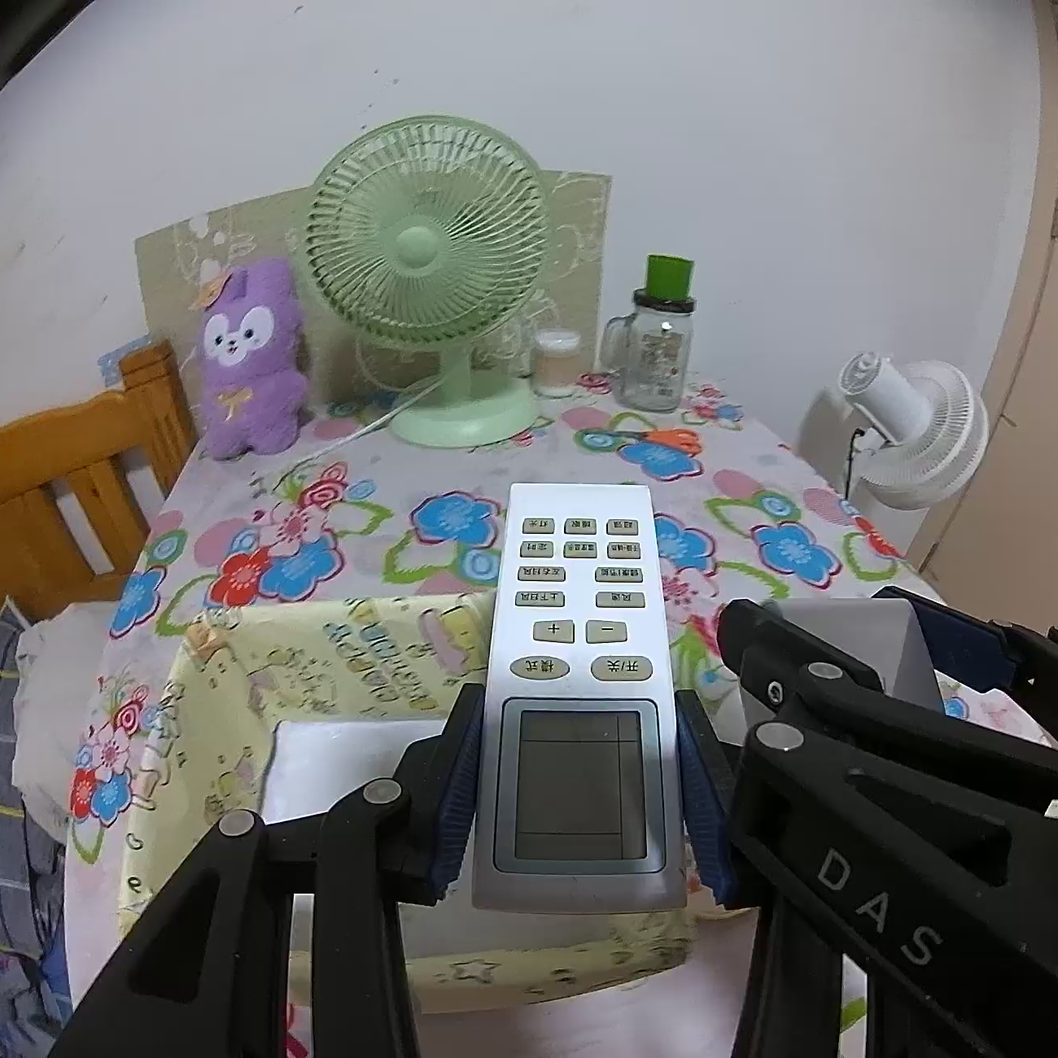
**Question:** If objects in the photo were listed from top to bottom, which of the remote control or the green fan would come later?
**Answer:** The remote control.

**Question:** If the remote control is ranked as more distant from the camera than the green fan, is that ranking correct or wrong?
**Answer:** Wrong.

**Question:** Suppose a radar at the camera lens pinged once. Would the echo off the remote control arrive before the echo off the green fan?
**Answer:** Yes.

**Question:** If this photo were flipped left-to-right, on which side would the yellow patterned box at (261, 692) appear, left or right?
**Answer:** Right.

